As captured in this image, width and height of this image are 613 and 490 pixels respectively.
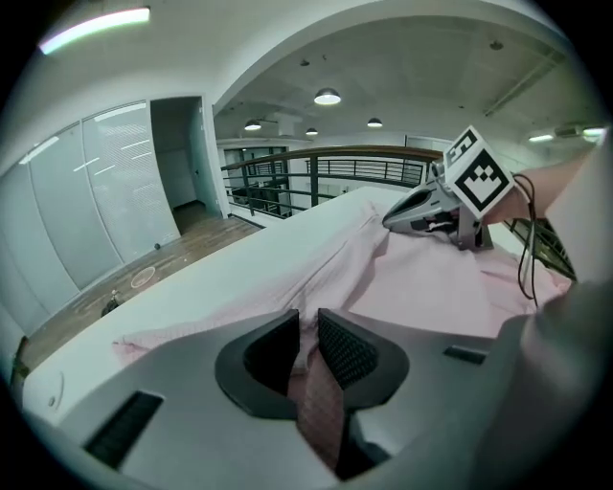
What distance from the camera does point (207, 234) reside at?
202.3 cm

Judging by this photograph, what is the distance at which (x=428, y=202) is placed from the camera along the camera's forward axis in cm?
16.7

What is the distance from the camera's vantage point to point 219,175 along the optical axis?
219.2 centimetres

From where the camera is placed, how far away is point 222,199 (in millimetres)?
2393

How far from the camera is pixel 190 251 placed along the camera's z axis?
5.447 feet

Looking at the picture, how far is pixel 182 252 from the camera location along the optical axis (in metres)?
1.635
